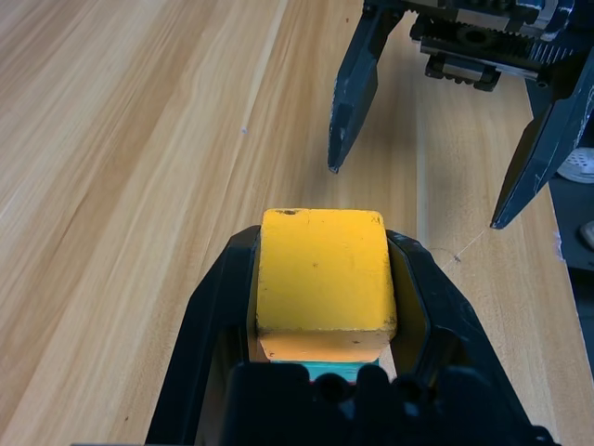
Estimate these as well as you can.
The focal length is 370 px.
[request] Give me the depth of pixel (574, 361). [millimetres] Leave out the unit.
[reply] 192
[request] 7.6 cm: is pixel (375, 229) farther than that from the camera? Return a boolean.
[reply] True
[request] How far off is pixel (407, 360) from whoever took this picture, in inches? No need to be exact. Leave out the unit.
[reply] 3
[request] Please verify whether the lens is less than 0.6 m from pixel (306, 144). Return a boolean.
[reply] True
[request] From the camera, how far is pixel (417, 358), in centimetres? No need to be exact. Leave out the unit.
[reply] 8
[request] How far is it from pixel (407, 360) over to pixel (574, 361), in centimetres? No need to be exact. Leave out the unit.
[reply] 17
